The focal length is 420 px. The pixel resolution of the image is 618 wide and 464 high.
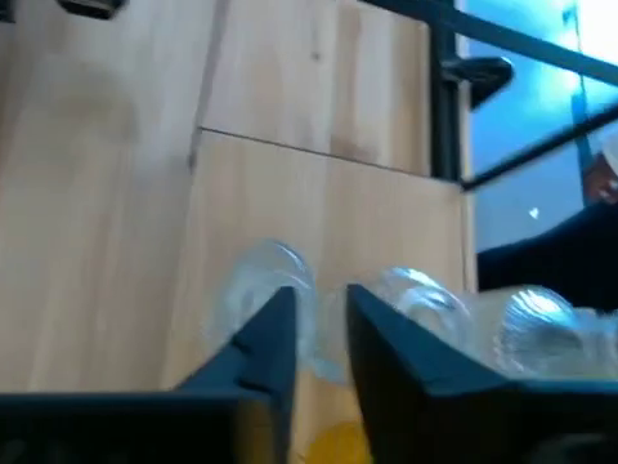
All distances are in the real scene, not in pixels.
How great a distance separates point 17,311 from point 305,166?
0.203 m

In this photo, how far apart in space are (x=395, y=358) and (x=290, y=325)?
0.022 metres

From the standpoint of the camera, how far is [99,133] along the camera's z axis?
286 millimetres

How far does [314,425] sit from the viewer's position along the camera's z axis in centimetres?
24.7

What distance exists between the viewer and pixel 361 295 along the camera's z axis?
9.8 centimetres

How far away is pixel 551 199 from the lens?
166.6 centimetres

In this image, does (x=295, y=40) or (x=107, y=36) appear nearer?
(x=107, y=36)

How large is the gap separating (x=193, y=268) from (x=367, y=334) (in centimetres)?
18.0

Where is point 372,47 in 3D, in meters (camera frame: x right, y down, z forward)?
(0.058, -0.171, 0.391)

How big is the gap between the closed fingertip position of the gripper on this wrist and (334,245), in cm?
17.0

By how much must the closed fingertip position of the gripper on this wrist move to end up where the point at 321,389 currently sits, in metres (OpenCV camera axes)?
(0.003, 0.077, 0.145)

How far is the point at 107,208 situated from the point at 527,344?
0.849 feet

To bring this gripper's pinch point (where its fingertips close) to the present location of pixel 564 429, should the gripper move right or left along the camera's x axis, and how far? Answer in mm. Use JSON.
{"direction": "right", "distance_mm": 18}

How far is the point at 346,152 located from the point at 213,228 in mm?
149

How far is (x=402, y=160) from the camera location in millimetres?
371

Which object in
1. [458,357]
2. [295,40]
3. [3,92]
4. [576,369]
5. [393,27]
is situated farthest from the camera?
[393,27]

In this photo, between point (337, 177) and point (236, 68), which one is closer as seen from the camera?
point (337, 177)

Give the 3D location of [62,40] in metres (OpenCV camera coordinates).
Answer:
(-0.180, -0.140, 0.292)

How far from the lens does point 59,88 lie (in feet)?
0.931

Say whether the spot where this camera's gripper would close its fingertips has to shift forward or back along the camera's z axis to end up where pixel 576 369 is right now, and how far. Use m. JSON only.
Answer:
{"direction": "forward", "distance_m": 0.074}

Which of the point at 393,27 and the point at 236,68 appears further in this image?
the point at 393,27

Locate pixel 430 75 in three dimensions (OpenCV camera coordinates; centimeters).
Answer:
(11.5, -14.9, 40.6)

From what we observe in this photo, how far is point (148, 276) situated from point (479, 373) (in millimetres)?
250

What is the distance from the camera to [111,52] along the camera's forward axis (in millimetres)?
303

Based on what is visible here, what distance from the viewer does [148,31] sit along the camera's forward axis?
31.7 centimetres

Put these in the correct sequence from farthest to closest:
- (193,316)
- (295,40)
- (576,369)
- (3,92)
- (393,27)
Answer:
(393,27) → (295,40) → (3,92) → (193,316) → (576,369)

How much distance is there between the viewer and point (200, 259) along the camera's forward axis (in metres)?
0.247
